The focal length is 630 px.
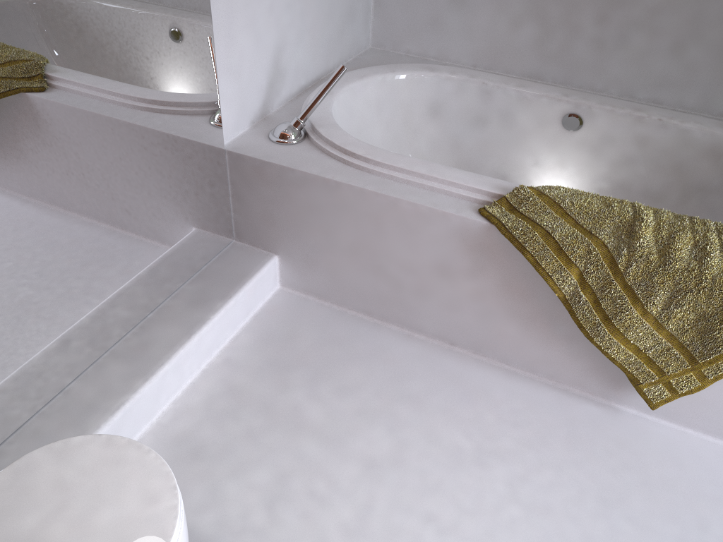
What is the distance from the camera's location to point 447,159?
245 centimetres

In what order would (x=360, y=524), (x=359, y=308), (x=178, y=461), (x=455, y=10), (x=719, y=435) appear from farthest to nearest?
(x=455, y=10), (x=359, y=308), (x=719, y=435), (x=178, y=461), (x=360, y=524)

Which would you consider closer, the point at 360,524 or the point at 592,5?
the point at 360,524

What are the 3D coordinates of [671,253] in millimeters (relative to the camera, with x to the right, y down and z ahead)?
(712, -41, 1436)

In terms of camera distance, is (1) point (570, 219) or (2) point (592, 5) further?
(2) point (592, 5)

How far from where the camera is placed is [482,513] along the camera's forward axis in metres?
1.44

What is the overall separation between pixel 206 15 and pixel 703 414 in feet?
5.31

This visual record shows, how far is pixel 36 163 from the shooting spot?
124 centimetres

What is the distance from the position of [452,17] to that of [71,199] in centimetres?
163

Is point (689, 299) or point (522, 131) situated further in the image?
point (522, 131)

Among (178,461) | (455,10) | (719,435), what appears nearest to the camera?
(178,461)

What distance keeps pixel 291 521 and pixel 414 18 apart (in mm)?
1899

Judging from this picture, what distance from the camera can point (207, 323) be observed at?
171 cm

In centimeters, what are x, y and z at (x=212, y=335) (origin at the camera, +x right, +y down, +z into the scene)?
(-42, 18, 175)

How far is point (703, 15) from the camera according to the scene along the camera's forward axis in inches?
79.8

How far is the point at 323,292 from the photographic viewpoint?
197 centimetres

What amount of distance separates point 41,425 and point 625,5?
2.15 metres

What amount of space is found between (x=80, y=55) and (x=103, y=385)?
76 cm

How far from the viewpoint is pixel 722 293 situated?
54.6 inches

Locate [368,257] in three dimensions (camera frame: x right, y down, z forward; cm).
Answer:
(2, -4, 181)

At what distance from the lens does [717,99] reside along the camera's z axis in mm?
2142

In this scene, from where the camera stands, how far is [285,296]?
2.01 m

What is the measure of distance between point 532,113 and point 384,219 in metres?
0.87
